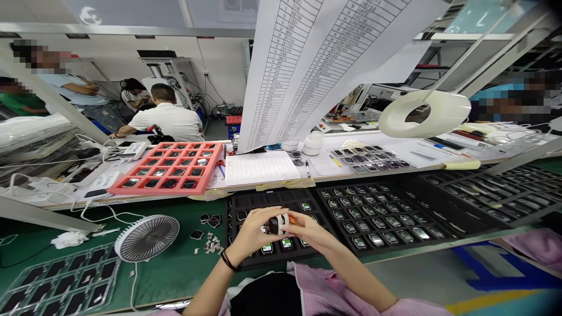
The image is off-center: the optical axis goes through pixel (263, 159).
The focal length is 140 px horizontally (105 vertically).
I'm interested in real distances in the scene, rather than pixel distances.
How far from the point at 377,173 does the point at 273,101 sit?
24.98 inches

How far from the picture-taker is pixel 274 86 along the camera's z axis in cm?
20.1

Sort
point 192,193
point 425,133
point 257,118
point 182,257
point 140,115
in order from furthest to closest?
point 140,115, point 182,257, point 192,193, point 425,133, point 257,118

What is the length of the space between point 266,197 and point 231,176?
21.7 cm

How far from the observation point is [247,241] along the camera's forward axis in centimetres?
26.6

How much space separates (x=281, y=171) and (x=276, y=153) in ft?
0.510

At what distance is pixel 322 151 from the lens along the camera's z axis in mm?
711

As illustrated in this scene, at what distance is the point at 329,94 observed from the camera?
259mm

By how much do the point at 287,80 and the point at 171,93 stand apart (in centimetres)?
130.5

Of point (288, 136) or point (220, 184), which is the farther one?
point (220, 184)

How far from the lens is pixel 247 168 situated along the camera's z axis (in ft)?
1.964

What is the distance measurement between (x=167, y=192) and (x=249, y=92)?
50.7cm

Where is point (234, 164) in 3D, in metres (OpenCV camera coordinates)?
(-0.129, 0.030, 0.626)

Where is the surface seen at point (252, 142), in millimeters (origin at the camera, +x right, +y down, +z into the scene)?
(-21, -42, 276)

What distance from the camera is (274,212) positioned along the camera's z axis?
0.293m

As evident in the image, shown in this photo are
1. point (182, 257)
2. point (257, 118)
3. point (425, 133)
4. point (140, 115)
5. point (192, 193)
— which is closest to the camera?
point (257, 118)

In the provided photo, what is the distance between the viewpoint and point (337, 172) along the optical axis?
1.941ft

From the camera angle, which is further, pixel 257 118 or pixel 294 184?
pixel 294 184

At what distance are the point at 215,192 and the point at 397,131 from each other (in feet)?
1.996

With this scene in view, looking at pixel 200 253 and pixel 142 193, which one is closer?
pixel 142 193

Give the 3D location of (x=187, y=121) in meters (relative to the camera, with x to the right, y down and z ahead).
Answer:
(-0.664, -0.432, 1.222)

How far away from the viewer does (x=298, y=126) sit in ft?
1.075

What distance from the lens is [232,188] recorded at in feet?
1.726
